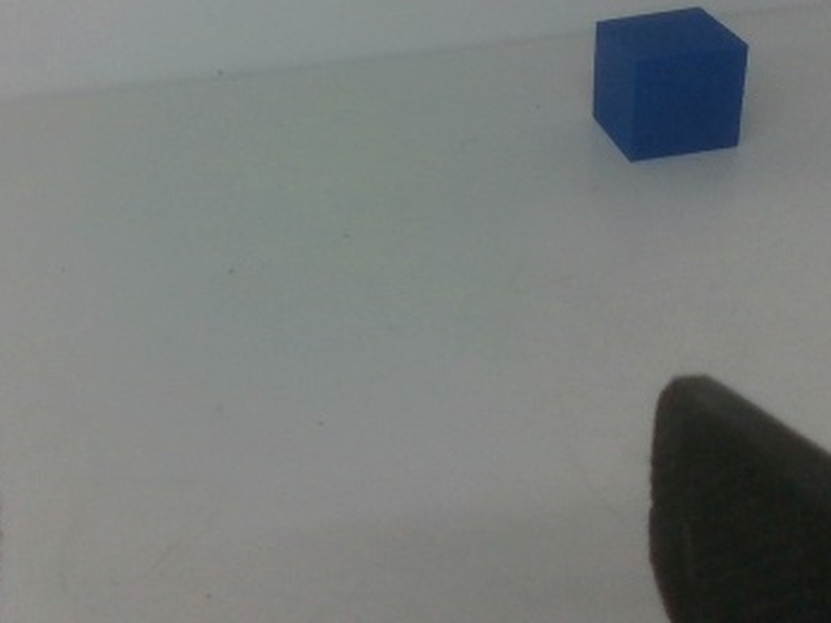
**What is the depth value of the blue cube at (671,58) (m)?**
0.481 m

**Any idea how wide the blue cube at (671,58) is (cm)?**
6.8 cm

